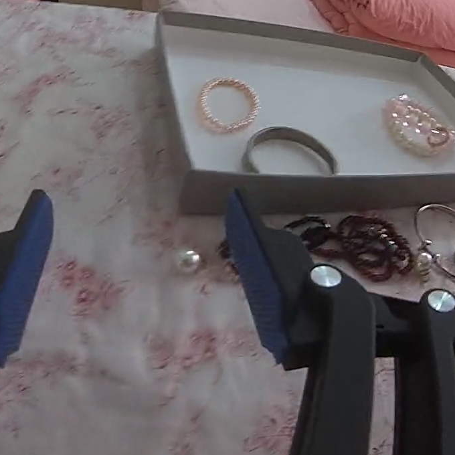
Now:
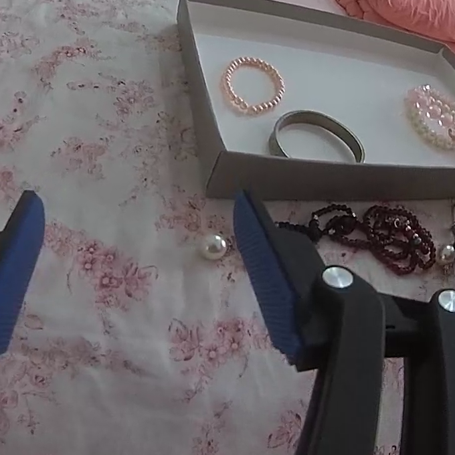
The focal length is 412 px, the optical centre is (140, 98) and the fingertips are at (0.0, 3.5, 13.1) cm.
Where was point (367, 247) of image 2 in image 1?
[342, 257]
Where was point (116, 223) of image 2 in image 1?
[93, 241]
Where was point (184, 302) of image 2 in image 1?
[159, 313]
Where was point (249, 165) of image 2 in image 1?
[222, 182]
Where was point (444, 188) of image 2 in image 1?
[421, 195]
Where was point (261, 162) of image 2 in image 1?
[233, 179]
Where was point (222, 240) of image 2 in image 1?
[195, 254]
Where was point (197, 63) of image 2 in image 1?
[170, 86]
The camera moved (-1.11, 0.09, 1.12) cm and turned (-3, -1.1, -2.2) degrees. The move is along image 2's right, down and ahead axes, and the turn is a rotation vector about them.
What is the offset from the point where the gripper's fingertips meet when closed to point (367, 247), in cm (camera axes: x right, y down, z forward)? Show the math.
Same point in image 1: (342, 257)
Lens distortion: too large to triangulate
Estimated depth ≈ 19.4 cm
Right of the camera ≈ 12.7 cm
Down from the camera ≈ 8.3 cm
Offset = (right, down, depth) - fingertips = (12.7, 8.3, 19.4) - (0.0, 3.5, 13.1) = (12.7, 4.8, 6.3) cm
Between the fingers? no
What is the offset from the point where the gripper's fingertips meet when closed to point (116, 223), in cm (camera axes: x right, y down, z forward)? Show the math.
Same point in image 1: (93, 241)
Lens distortion: too large to triangulate
Estimated depth ≈ 19.3 cm
Right of the camera ≈ -1.2 cm
Down from the camera ≈ 6.0 cm
Offset = (right, down, depth) - fingertips = (-1.2, 6.0, 19.3) - (0.0, 3.5, 13.1) = (-1.2, 2.5, 6.2) cm
Between the fingers? no
